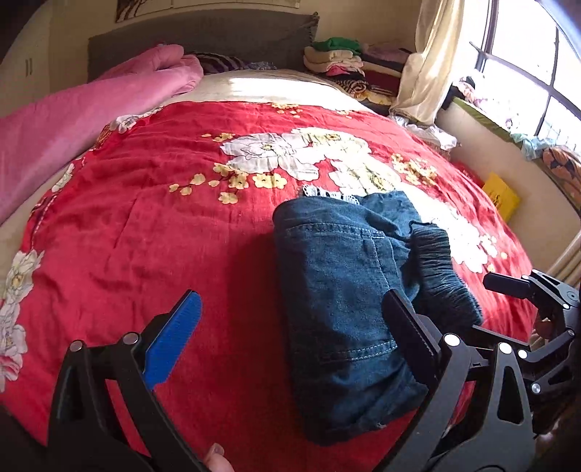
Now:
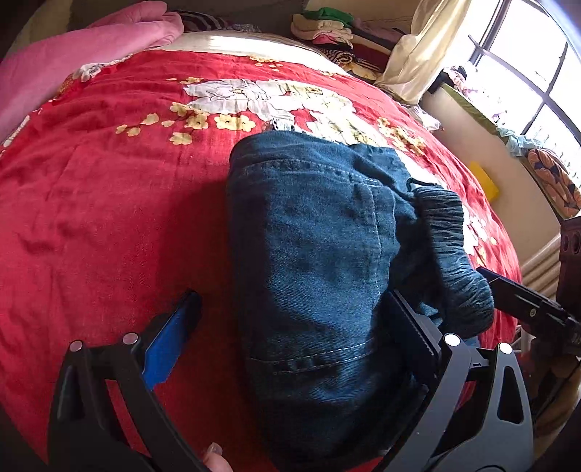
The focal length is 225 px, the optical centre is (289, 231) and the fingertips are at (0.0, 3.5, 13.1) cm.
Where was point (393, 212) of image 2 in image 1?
[392, 256]
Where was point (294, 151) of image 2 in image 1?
[321, 215]
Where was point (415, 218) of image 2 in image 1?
[408, 257]
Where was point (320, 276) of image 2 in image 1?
[342, 301]
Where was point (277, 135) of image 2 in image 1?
[307, 201]
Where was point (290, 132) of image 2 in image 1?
[317, 197]
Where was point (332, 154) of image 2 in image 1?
[349, 213]
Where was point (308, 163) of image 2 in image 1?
[331, 225]
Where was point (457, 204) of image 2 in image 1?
[444, 239]
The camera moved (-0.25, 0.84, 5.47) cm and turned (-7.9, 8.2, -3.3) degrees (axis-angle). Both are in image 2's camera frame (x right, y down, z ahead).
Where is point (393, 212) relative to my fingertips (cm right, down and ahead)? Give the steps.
Same point in image 1: (392, 256)
Lens distortion: small
Without the rotation = (392, 256) rotated by (7.9, -8.2, 3.3) degrees = (354, 229)
Parallax in x = 354 - 393 = -39 px
Pixels from centre = 354 - 289 = 65 px
Depth = (focal length * move right - pixels from centre * move ahead) / parallax = (225 * (-0.25) - 65 * 5.47) / (-39) = (-56.25 - 355.55) / (-39) = -411.8 / (-39) = 10.6 cm
Right of the camera ~ 5.3 cm
Down from the camera ~ -1.0 cm
From the fingertips = (right, down, depth) - fingertips = (5.3, -1.0, 10.6) - (0.0, 3.5, 13.1) = (5.3, -4.5, -2.5) cm
Is that point where the fingertips would close? no
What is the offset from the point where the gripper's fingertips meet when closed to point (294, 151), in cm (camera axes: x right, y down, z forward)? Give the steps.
Same point in image 1: (321, 215)
Lens distortion: too large to triangulate
Depth ~ 11.8 cm
Right of the camera ~ 0.2 cm
Down from the camera ~ -4.4 cm
From the fingertips = (right, down, depth) - fingertips = (0.2, -4.4, 11.8) - (0.0, 3.5, 13.1) = (0.2, -7.9, -1.3) cm
Is that point where the fingertips would close? no
